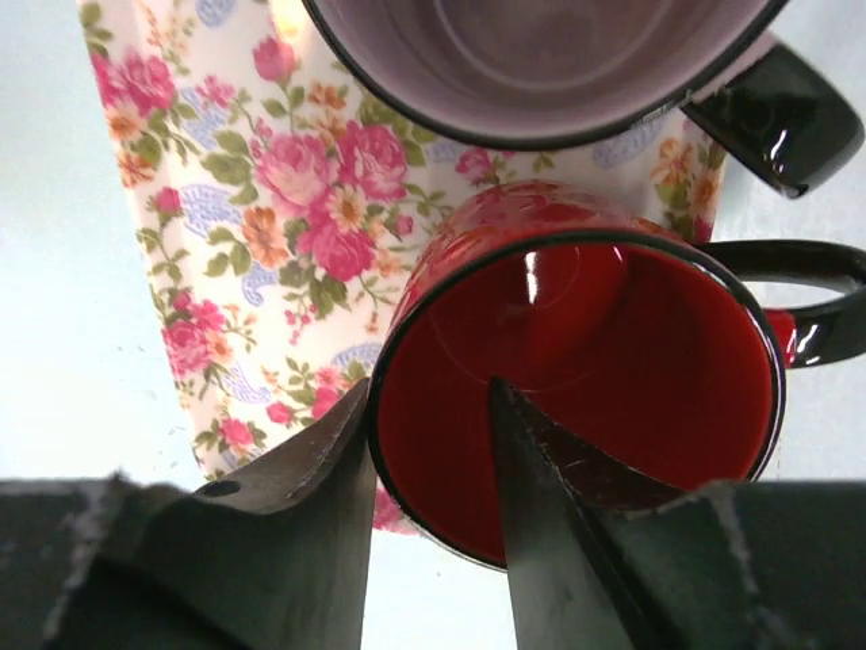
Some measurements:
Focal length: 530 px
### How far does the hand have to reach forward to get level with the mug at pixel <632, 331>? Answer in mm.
20 mm

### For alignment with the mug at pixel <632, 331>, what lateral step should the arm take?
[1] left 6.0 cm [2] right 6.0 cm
2

